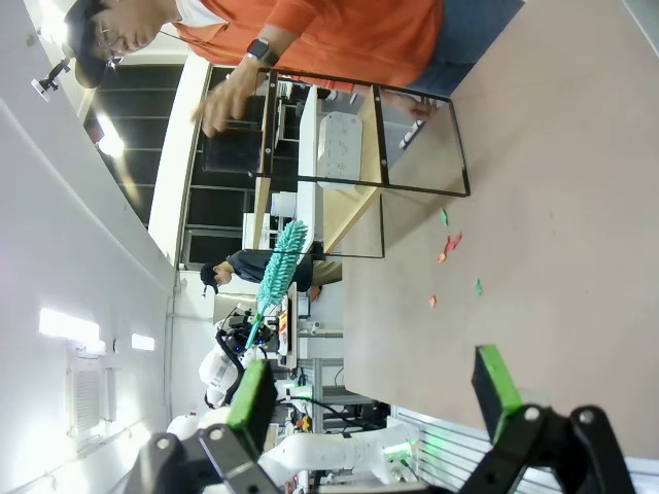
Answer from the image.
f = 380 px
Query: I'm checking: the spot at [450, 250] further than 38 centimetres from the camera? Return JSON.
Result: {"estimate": true}
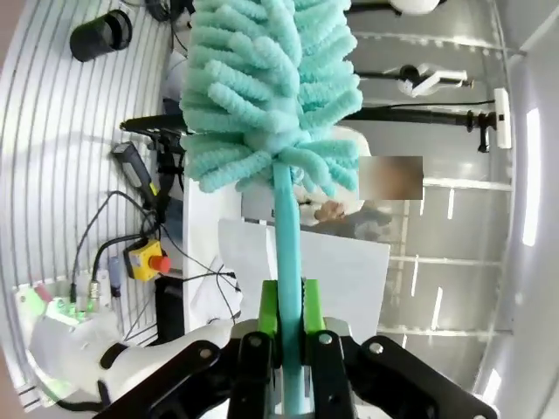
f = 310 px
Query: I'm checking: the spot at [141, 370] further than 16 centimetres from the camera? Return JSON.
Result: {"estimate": true}
